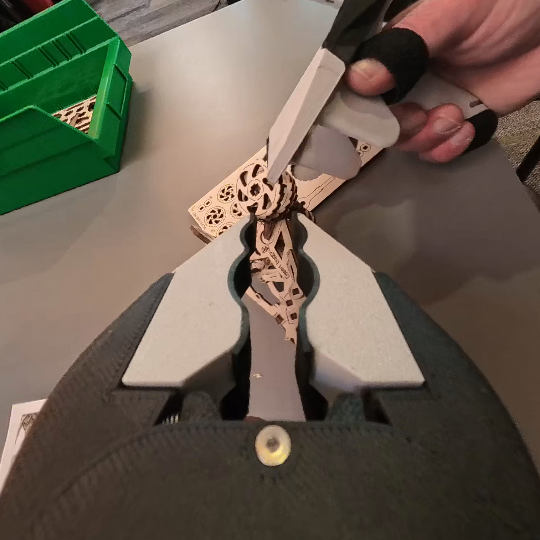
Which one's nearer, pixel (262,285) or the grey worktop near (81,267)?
Pixel (262,285).
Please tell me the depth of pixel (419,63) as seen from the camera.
13.0 cm.
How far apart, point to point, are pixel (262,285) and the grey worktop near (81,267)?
19.8 cm.
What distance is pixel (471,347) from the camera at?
17.2 cm.
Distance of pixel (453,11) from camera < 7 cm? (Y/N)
N.
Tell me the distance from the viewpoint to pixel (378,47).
12.7 cm.
